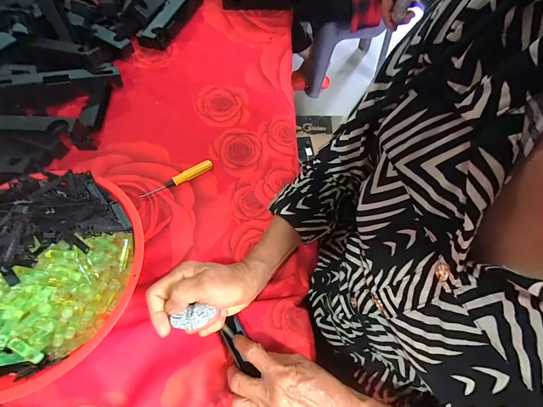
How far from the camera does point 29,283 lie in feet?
1.010

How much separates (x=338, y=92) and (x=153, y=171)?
1.065m

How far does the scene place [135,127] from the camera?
491mm

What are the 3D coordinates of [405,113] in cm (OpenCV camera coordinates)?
(11.3, -7.6, 22.8)

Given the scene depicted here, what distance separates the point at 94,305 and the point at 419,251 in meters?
0.361

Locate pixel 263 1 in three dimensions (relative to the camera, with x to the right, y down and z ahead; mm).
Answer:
(-24, -597, 801)

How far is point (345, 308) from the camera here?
1.199ft

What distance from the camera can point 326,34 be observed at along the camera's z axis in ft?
3.172

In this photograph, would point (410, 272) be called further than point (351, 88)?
No

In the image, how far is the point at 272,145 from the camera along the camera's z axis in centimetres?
48.2

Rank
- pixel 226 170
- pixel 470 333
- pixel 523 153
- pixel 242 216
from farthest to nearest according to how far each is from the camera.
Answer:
pixel 226 170, pixel 242 216, pixel 470 333, pixel 523 153

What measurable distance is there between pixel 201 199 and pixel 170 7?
1.400 feet

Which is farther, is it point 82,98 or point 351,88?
point 351,88

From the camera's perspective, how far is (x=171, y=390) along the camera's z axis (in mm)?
303

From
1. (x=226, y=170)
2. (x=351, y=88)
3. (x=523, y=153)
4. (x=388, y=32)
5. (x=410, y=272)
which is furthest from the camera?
(x=351, y=88)

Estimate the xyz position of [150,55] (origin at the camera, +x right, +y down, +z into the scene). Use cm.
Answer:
(-25.9, -31.7, 57.8)

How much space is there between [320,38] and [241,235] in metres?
0.957

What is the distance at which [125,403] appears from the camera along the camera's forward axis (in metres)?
0.303

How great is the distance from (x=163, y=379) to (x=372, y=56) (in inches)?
55.08

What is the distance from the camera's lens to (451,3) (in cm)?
18.9

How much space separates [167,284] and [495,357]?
273 mm

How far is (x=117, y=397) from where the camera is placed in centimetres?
30.7

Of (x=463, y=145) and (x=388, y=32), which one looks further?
(x=388, y=32)
